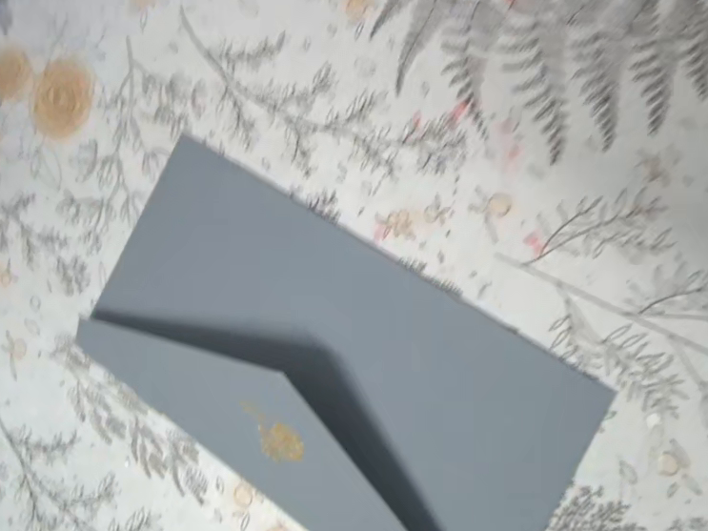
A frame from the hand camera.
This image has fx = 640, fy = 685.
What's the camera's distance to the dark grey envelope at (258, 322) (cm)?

28.5cm

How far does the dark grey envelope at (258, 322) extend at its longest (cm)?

21.9cm

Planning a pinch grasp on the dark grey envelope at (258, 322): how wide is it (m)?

0.106m

